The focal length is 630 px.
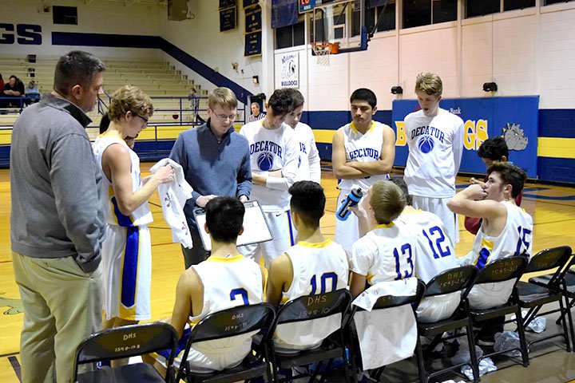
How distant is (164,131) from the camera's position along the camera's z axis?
19.1 meters

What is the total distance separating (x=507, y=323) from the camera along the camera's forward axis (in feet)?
14.4

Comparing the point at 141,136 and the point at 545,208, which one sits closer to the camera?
the point at 545,208

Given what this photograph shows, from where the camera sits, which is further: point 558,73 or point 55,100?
point 558,73

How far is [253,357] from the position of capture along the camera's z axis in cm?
302

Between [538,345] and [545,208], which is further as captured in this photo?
[545,208]

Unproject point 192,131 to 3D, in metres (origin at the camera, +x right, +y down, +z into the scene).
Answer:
(-0.63, -0.40, 4.16)

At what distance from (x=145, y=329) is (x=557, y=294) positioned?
8.83 ft

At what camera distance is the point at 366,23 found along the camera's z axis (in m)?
15.5

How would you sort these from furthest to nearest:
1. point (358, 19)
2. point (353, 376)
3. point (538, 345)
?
point (358, 19) > point (538, 345) > point (353, 376)

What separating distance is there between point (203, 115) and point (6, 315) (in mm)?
17578

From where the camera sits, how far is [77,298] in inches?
107

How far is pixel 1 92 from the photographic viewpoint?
1888 centimetres

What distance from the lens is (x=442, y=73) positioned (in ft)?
48.0

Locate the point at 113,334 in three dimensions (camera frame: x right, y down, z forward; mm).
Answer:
(-693, 572, 2500)

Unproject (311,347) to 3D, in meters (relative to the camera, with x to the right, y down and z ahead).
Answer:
(0.12, 0.78, 3.13)

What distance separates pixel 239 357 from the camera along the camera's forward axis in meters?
2.93

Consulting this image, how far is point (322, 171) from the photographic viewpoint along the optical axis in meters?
15.8

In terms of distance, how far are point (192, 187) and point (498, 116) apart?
1053 cm

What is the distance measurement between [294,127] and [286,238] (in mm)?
1043

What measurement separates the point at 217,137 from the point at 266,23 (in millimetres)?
16311

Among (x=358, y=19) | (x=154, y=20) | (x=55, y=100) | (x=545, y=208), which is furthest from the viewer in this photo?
(x=154, y=20)

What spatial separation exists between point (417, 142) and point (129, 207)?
285cm
